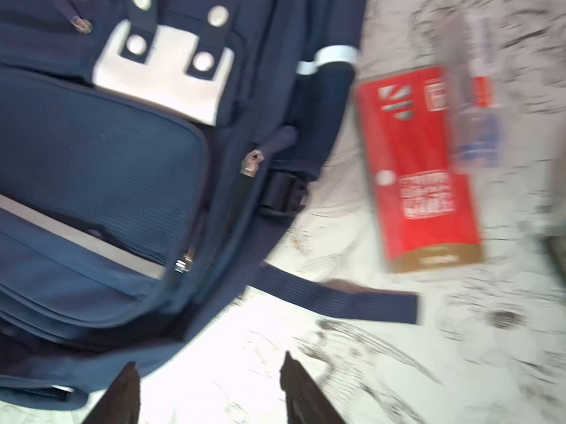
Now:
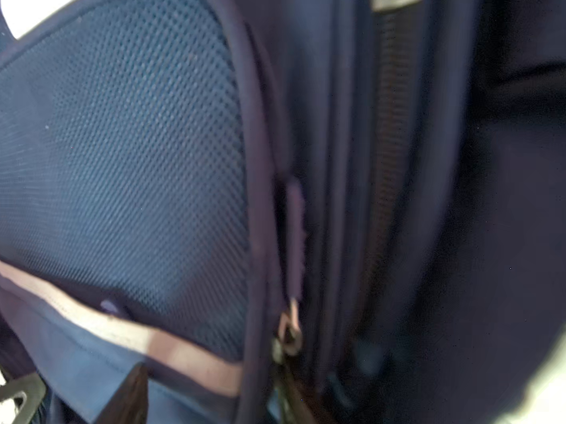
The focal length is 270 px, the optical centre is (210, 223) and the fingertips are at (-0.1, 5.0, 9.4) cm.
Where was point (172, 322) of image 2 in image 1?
[130, 247]
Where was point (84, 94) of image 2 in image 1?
[131, 138]
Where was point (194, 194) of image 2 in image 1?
[168, 200]
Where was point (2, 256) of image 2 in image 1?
out of view
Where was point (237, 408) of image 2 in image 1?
[154, 286]
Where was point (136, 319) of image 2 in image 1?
[109, 242]
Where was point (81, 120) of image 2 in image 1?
[121, 143]
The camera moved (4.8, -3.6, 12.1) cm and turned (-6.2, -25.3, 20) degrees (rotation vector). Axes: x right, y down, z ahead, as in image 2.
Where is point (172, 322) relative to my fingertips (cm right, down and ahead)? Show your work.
Same point in image 1: (130, 247)
Lens distortion: small
With the camera's turn undone = (130, 247) rotated by (6.2, 25.3, -20) degrees = (257, 222)
Disparity in y = 222 - 322 = -100 px
Pixels from centre = 222 - 223 = -1 px
Depth = (focal length · move down - pixels from centre · move ahead) / disparity = (270 · (-3.6) - (-1) · 12.1) / (-100) = (-972 - (-12.1)) / (-100) = -959.9 / (-100) = 9.6 cm
Right of the camera ≈ -1.4 cm
Down from the camera ≈ 3.3 cm
From the fingertips = (right, down, depth) - fingertips = (-1.4, 3.3, 9.6) - (-0.1, 5.0, 9.4) = (-1.3, -1.7, 0.2) cm
Between the fingers? maybe
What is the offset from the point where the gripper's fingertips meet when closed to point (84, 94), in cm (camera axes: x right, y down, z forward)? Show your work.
Same point in image 1: (131, 138)
Lens distortion: small
With the camera's turn undone = (131, 138) rotated by (6.2, 25.3, -20) degrees = (221, 122)
Disparity in x = 221 - 84 = 137 px
Pixels from centre = 221 - 210 = 11 px
Depth = (focal length · move right - pixels from centre · move ahead) / disparity = (270 · 4.8 - 11 · 12.1) / 137 = (1296 - 133.1) / 137 = 1162.9 / 137 = 8.5 cm
Right of the camera ≈ -4.0 cm
Down from the camera ≈ -3.8 cm
From the fingertips = (right, down, depth) - fingertips = (-4.0, -3.8, 8.5) - (-0.1, 5.0, 9.4) = (-3.9, -8.8, -0.9) cm
Between the fingers? no
